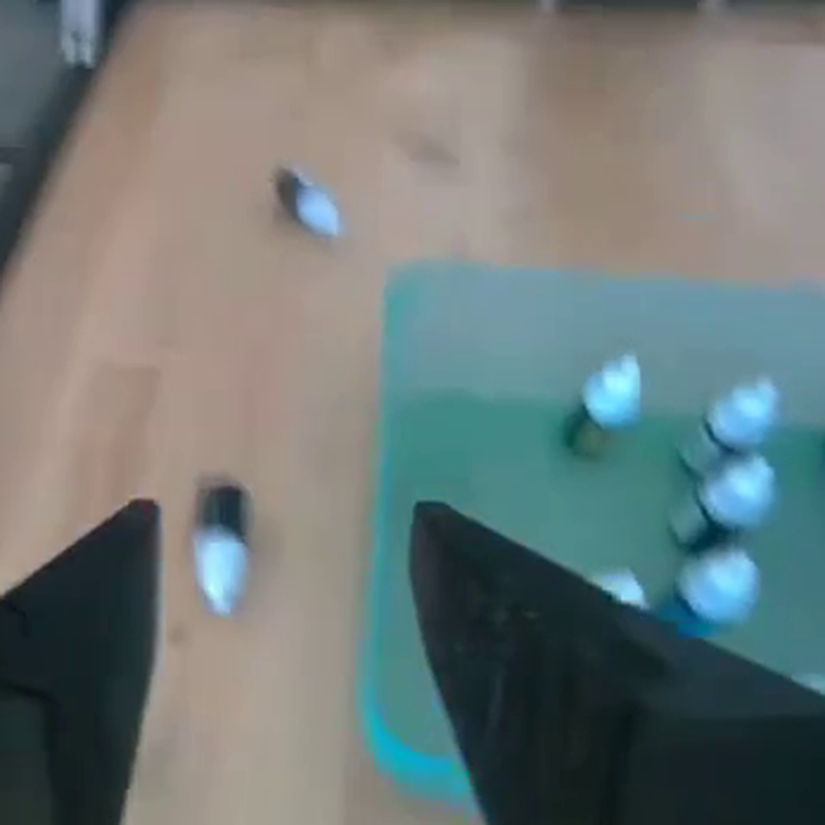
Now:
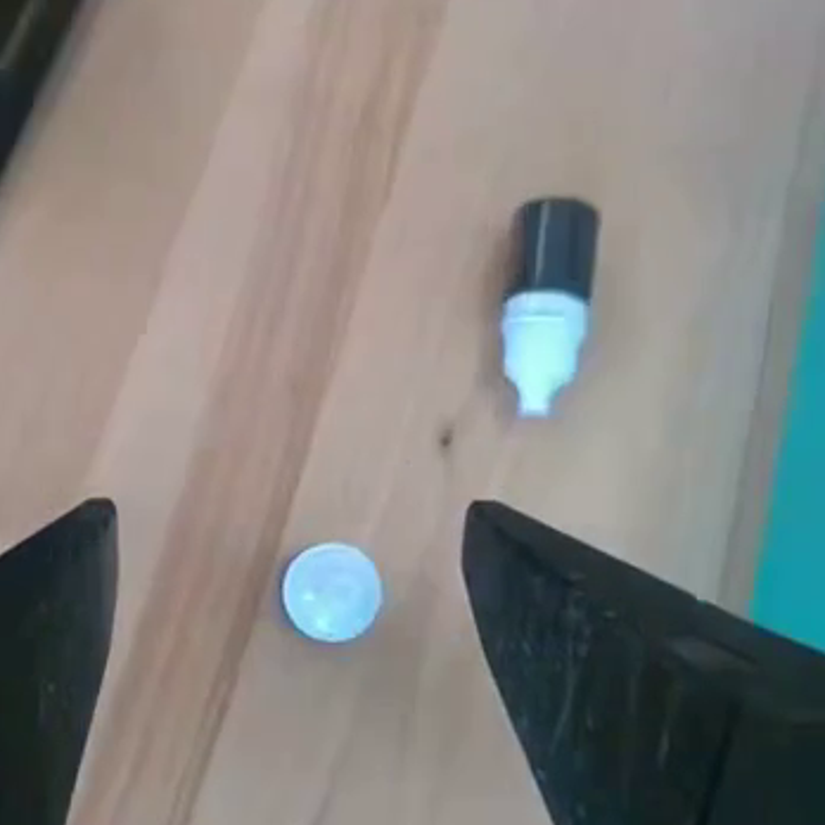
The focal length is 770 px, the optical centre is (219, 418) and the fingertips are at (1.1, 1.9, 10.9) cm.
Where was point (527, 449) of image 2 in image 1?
[226, 638]
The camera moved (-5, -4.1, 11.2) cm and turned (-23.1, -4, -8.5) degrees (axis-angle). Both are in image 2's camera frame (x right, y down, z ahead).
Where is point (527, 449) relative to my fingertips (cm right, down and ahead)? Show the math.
Same point in image 1: (226, 638)
Lens distortion: small
Corrected for the turn = (226, 638) rotated by (23.1, 4, 8.5) degrees = (271, 325)
Parallax in x = 271 − 527 = -256 px
Pixels from centre = 271 − 219 = 52 px
Depth = (focal length × move right − pixels from centre × move ahead) ÷ parallax = (770 × (-5) − 52 × 11.2) ÷ (-256) = (-3850 − 582.4) ÷ (-256) = -4432.4 ÷ (-256) = 17.3 cm
Right of the camera = (x − centre x) × depth ÷ focal length = (527 − 219) × 17.3 ÷ 770 = 6.9 cm
Down from the camera = (y − centre y) × depth ÷ focal length = (449 − 418) × 17.3 ÷ 770 = 0.7 cm
From the fingertips = (right, down, depth) − fingertips = (6.9, 0.7, 17.3) − (1.1, 1.9, 10.9) = (5.8, -1.2, 6.4) cm
If I closed now, would that point be between the fingertips? no
